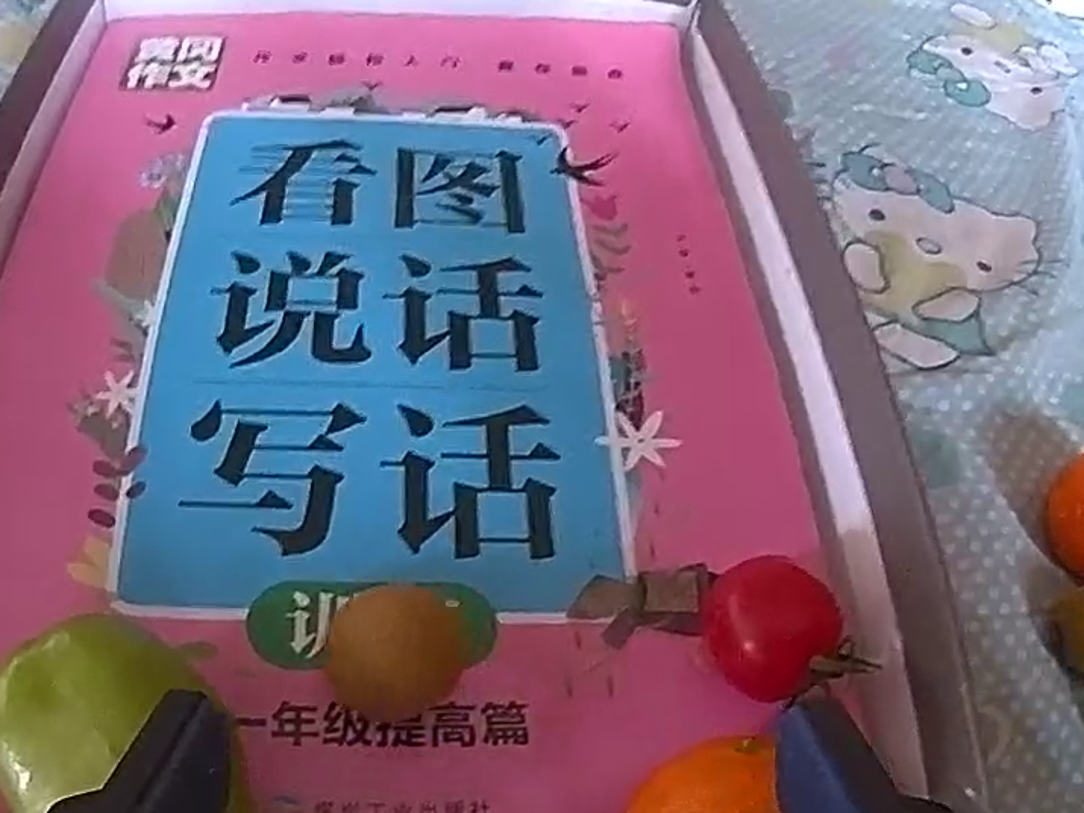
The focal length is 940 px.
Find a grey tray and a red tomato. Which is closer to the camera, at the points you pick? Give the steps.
Grey tray: pixel (889, 514), depth ≈ 19.8 cm
Red tomato: pixel (769, 627), depth ≈ 17.8 cm
Depths: 17.8 < 19.8
Answer: red tomato
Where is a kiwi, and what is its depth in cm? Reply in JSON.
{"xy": [396, 646], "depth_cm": 16.6}
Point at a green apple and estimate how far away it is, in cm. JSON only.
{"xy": [62, 730], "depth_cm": 13.1}
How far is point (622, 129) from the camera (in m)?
0.289
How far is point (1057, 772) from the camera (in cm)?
19.9
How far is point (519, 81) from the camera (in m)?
0.295
